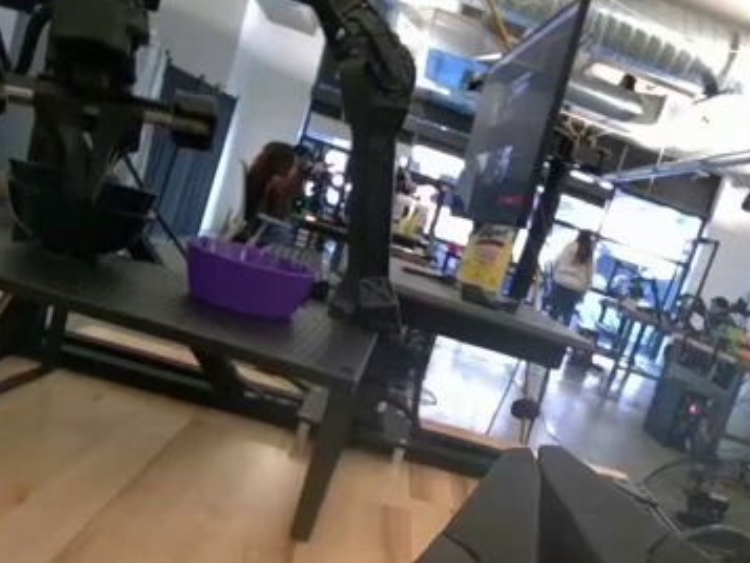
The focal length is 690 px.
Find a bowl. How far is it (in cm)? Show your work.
Position in the image: (253, 282)
Endpoints: (187, 262), (305, 298)
Apparent size = √((305 − 187)² + (298 − 262)²) = 123 px
Actual size ≈ 10.2 cm
Distance = focal length × actual size ÷ apparent size = 690 × 10.2 ÷ 123 = 57.2 cm
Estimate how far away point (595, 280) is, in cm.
448.6
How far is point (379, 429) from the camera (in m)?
0.758
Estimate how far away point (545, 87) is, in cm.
105.9
